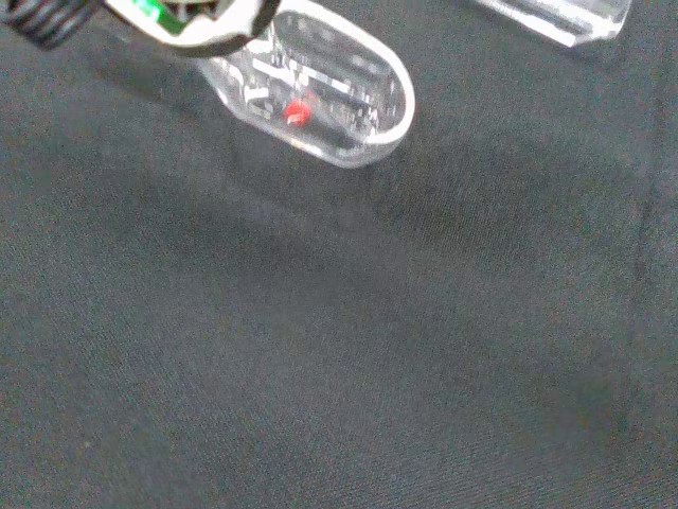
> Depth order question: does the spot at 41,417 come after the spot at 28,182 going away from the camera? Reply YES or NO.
NO
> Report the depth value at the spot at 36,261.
161 mm
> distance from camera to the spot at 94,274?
162 mm
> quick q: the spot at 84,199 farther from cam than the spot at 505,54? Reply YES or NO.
NO
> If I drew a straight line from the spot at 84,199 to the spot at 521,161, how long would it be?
130 mm
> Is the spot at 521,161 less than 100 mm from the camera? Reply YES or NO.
NO
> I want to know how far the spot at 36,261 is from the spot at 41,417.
39 mm
